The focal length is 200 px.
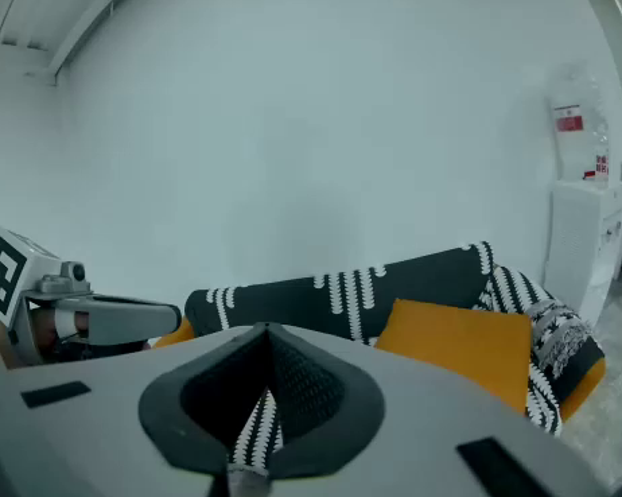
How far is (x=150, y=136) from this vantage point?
30.69 inches

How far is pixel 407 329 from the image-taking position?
27.68 inches

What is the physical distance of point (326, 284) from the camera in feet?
2.995

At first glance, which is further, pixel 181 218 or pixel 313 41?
pixel 181 218

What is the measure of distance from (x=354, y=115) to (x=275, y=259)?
2.341 ft

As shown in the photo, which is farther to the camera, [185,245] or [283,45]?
[185,245]

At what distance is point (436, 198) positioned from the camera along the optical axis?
79.2cm

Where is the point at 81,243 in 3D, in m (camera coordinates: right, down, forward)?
(-2.056, 0.023, 1.131)

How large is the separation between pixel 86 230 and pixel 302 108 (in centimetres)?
194.2

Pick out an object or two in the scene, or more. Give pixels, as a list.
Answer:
- pillow (466, 344)

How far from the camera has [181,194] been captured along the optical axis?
0.883 metres

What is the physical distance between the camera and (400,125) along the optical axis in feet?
2.315

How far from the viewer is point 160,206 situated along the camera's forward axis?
36.16 inches

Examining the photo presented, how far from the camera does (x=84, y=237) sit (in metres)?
1.103

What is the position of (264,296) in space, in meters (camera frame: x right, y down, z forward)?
(-0.218, 0.237, 0.957)

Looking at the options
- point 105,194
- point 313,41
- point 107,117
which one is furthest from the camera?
point 105,194

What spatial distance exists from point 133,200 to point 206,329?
2.986 feet

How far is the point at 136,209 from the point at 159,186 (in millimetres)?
274
